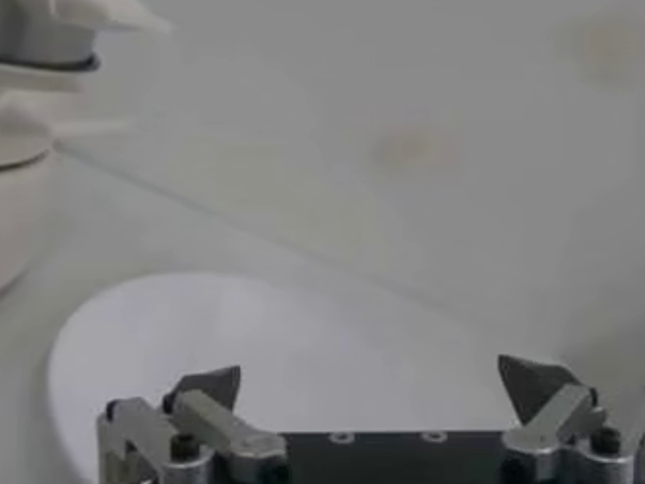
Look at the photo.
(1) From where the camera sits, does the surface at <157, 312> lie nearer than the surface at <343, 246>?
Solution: Yes
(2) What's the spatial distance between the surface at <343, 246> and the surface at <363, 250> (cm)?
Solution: 2.2 centimeters
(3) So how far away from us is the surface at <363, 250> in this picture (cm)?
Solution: 70.2 centimeters
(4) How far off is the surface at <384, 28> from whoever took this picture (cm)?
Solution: 64.3 centimeters
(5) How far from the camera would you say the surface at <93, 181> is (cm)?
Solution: 65.4 centimeters
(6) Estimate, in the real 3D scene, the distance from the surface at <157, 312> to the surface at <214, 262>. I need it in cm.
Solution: 16.4 centimeters
